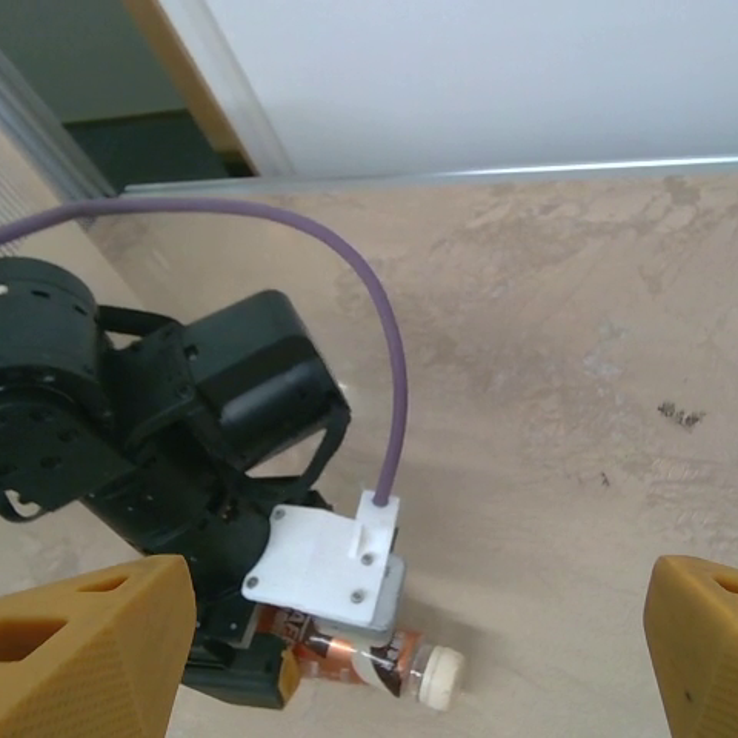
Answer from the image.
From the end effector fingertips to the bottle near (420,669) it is 289 millimeters.
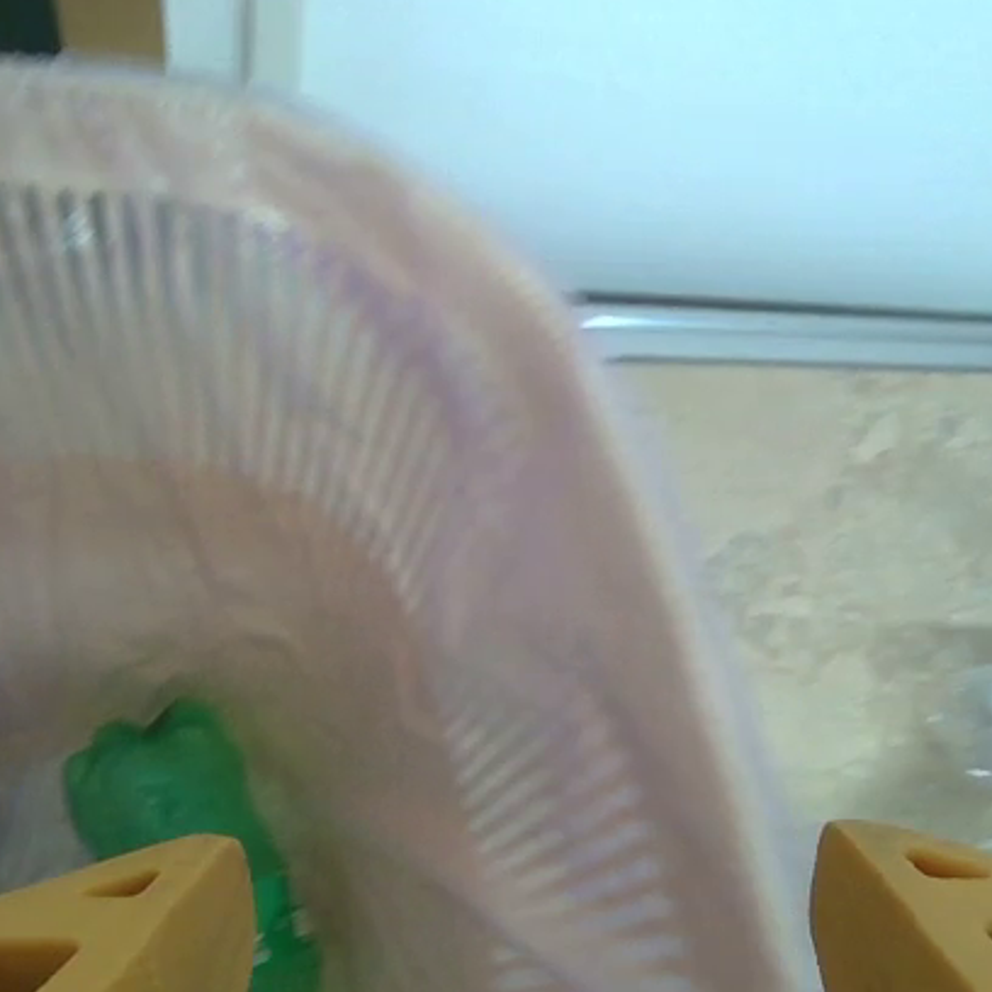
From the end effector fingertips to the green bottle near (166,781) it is 281 millimeters.
